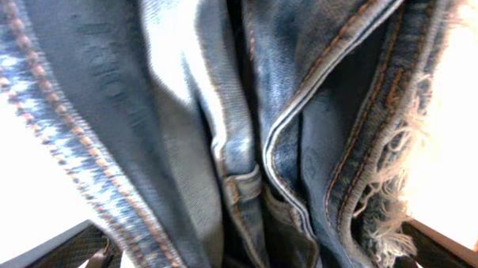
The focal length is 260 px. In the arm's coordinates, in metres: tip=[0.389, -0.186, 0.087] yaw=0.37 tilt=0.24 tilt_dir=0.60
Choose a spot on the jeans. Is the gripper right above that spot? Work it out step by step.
Jeans: at (214, 99)
Where the gripper would land: (221, 123)
Error right in the picture ≈ -0.010 m
Error up in the picture ≈ 0.043 m
Picture right, in the arm's axes = (cos(yaw), sin(yaw)) = (cos(0.37), sin(0.37)) = (0.932, 0.362)
Picture up, in the arm's axes = (-sin(yaw), cos(yaw)) = (-0.362, 0.932)
Move = error right × picture right + error up × picture up = -0.010 × (0.932, 0.362) + 0.043 × (-0.362, 0.932) = (-0.025, 0.036) m
New position = tip + move = (0.389, -0.186) + (-0.025, 0.036) = (0.364, -0.150) m
Length of the move = √((-0.025)² + 0.036²) = 0.044 m
Lined up (within 0.02 m)? 0.044 ≥ 0.02, so no
